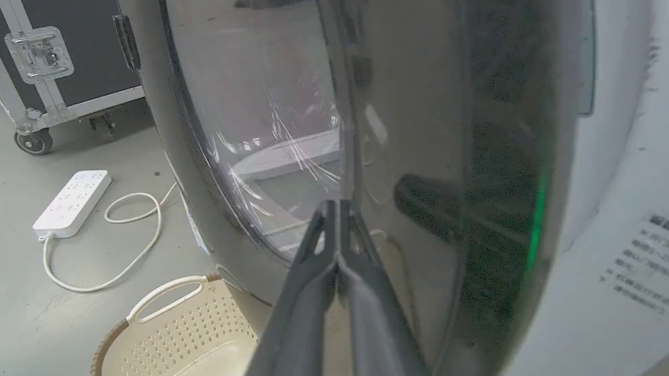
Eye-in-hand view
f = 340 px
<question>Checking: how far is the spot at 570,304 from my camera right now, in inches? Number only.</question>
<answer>7.1</answer>
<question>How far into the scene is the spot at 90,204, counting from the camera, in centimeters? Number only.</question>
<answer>84.6</answer>
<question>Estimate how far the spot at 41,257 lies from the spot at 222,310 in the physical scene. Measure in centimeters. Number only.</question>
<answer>50.6</answer>
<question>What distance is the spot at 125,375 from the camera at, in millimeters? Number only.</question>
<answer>446</answer>
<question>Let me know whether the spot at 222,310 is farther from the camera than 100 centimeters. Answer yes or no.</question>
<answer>no</answer>
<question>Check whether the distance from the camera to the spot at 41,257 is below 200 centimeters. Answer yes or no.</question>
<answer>yes</answer>
